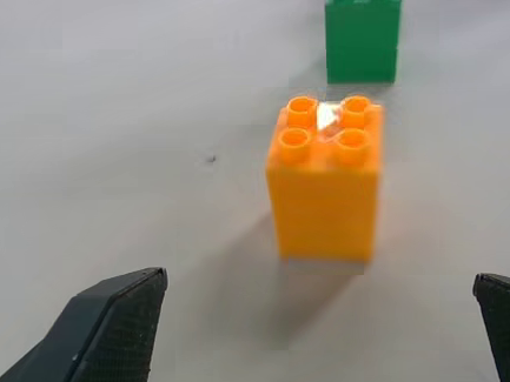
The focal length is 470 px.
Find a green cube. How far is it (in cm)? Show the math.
Location: (363, 20)
Endpoints: (325, 29), (398, 29)
Span in pixels = 398 - 325 = 73 px
Actual span ≈ 3.4 cm
Depth = focal length · actual span / span in pixels = 470 · 3.4 / 73 = 21.9 cm
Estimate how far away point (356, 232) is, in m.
0.149
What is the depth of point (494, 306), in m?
0.094
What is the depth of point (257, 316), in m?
0.150
